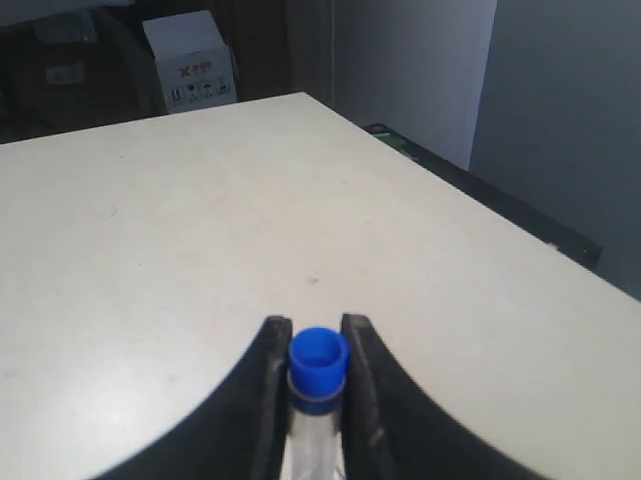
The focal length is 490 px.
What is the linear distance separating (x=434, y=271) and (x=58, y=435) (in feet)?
0.893

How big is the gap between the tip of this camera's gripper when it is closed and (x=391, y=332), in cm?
22.6

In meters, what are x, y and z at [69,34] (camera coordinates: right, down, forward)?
(-0.806, -0.596, 1.608)

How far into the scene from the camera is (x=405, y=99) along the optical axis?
1115mm

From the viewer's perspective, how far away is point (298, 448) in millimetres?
114

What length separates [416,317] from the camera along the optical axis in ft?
1.140

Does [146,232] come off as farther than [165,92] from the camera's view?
No

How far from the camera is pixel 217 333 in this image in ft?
1.099

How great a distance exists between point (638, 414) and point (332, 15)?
126.2cm

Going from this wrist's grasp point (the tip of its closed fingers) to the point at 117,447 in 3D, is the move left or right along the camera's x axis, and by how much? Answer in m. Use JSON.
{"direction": "left", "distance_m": 0.107}

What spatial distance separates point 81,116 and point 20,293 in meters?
1.311

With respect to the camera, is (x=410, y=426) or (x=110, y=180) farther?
(x=110, y=180)

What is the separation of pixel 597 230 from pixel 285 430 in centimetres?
75.1

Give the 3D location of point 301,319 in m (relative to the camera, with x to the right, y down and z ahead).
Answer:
(-0.012, 0.070, 0.346)

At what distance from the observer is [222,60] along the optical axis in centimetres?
137.9

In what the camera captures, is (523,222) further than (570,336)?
Yes

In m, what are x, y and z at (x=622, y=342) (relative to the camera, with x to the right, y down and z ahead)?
(0.199, 0.081, 0.328)

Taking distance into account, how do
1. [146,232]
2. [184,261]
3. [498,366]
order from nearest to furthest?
[498,366], [184,261], [146,232]

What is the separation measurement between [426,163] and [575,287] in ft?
1.986

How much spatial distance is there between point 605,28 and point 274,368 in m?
0.718

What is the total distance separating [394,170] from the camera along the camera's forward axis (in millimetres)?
536

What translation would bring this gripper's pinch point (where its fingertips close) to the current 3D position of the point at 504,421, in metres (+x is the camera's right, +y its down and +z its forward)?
(0.104, 0.082, 0.159)

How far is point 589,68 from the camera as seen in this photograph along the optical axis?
674 millimetres

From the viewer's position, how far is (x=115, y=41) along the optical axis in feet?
4.946

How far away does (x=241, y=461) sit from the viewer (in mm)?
62

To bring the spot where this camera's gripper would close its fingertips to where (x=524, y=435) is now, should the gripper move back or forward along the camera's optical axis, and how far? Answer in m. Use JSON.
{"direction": "forward", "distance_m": 0.152}

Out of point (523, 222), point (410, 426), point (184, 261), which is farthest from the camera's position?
point (523, 222)
